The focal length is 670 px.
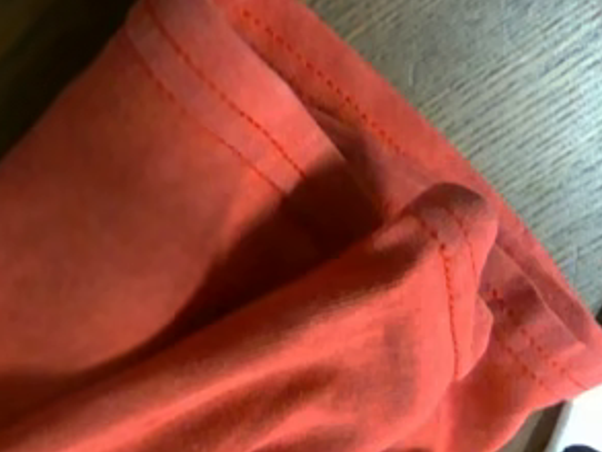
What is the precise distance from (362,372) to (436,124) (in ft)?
0.20

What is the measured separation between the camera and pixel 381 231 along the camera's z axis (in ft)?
0.45

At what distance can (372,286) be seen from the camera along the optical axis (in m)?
0.14

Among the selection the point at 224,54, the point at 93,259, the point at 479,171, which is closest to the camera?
the point at 224,54

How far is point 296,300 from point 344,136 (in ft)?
0.12

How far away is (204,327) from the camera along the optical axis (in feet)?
0.48

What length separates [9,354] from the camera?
0.484 ft

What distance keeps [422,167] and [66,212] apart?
0.261 ft

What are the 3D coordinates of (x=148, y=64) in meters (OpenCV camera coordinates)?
(-0.028, -0.030, 0.120)

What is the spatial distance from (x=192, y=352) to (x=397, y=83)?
0.08m

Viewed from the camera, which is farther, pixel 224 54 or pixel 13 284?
pixel 13 284

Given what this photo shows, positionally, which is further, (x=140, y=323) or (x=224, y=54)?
(x=140, y=323)

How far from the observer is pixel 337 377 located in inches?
5.91

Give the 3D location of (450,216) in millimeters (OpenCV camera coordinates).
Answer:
(29, -2, 135)

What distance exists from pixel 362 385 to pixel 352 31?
78 millimetres

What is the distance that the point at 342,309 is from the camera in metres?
0.14

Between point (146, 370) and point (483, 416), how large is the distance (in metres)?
0.09

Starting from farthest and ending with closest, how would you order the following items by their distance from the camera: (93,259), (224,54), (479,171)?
(479,171) > (93,259) > (224,54)

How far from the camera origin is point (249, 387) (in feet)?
0.49

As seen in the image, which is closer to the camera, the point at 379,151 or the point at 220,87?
the point at 220,87

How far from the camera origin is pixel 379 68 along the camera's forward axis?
0.15 m

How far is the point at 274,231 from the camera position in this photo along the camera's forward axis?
0.479 ft

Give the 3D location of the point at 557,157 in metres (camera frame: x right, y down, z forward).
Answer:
(0.063, -0.017, 0.171)
